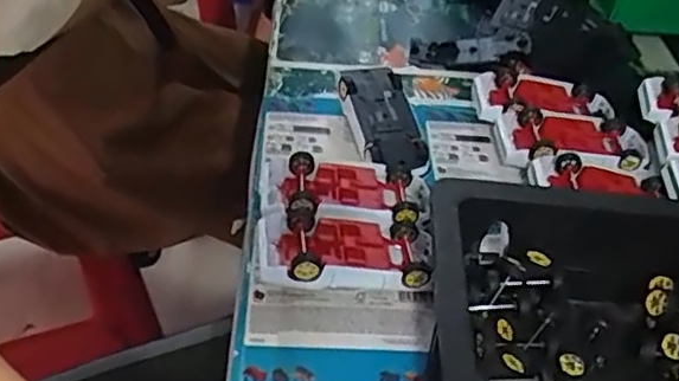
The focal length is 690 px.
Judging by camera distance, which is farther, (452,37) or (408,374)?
(452,37)

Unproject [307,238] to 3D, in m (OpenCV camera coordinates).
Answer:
(-0.023, 0.034, 0.488)

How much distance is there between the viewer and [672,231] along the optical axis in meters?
0.436

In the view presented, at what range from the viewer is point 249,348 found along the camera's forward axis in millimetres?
445

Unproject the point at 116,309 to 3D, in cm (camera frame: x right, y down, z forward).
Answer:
(-35.2, 18.8, 109.2)

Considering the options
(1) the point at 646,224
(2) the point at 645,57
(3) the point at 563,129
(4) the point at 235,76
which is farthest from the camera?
(4) the point at 235,76

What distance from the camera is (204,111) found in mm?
910

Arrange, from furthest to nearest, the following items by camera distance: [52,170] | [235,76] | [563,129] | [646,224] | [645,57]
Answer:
[235,76] → [52,170] → [645,57] → [563,129] → [646,224]

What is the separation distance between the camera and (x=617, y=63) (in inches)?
28.31

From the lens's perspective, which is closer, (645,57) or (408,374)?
(408,374)

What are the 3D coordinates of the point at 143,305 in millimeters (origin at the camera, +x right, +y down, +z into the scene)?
(-331, 195, 1168)

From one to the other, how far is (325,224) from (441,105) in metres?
0.225

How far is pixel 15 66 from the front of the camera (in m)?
0.747

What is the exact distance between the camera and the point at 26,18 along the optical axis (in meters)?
0.627

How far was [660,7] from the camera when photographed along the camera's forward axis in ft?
2.723

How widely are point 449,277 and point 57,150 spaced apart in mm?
574

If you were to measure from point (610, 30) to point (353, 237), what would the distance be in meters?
0.446

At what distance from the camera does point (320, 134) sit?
60.7 cm

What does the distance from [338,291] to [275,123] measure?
0.639ft

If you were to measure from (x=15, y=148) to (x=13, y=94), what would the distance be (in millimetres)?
76

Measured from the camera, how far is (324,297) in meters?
0.475

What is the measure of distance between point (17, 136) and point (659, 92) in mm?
681

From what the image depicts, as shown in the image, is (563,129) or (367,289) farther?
(563,129)
